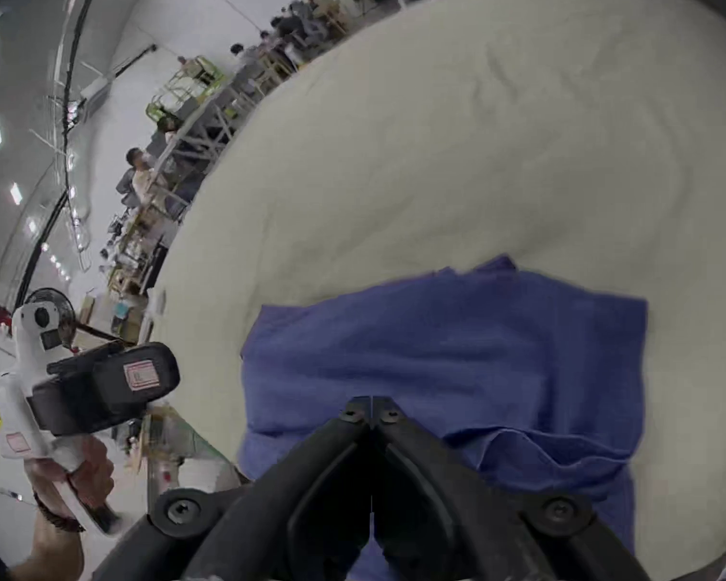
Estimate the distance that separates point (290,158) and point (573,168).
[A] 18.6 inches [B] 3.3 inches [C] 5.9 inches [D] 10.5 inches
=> A
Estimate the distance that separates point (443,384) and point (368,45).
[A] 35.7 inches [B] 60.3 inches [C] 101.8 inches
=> A
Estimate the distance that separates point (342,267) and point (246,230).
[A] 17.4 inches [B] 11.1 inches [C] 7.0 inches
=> B
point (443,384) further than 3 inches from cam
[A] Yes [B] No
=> A
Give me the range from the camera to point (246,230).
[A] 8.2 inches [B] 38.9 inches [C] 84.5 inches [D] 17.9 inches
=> D
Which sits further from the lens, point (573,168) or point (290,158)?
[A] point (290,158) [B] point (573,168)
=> A
